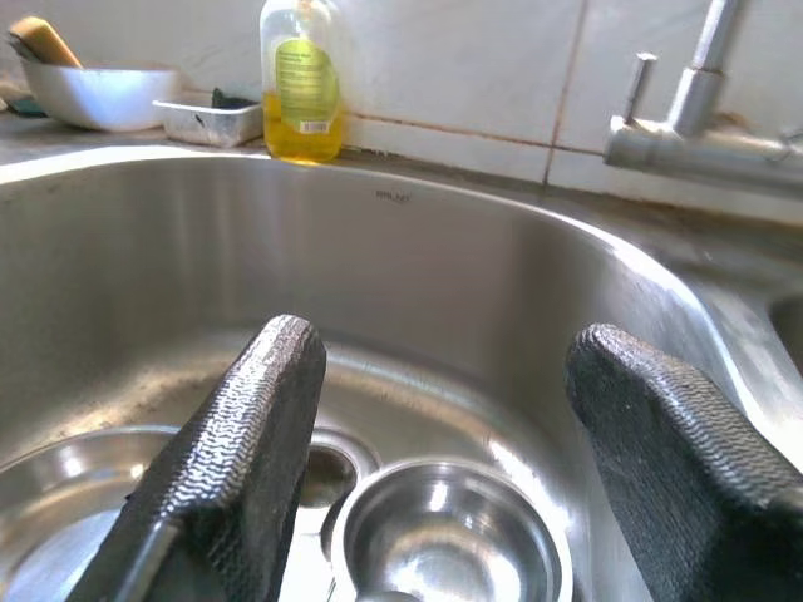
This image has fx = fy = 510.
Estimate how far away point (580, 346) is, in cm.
9.6
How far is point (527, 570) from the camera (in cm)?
31.2
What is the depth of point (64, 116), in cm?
46.2
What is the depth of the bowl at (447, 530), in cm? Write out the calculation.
Real span ≈ 13.9 cm
Endpoints: (334, 530), (556, 530)
Apparent span = 556 - 334 = 222 px
Depth = focal length * real span / apparent span = 510 * 13.9 / 222 = 31.9 cm
